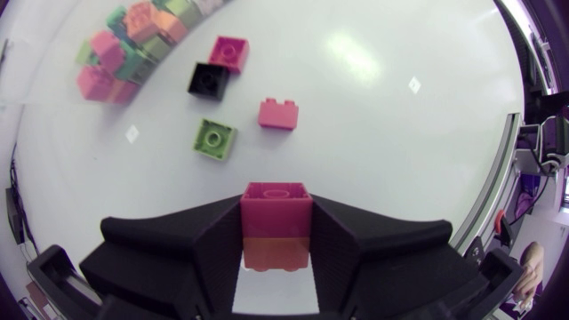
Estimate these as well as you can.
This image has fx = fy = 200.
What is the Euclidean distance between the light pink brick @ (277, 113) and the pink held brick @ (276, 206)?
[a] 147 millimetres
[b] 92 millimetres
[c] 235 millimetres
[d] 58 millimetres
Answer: b
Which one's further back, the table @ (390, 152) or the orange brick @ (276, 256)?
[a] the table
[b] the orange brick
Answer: a
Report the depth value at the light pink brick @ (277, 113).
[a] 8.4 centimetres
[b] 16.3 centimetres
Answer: b
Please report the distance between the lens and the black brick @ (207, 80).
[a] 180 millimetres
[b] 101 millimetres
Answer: a
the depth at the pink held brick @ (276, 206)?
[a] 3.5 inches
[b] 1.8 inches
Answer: a
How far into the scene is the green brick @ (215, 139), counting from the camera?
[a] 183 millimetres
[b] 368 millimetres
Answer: a
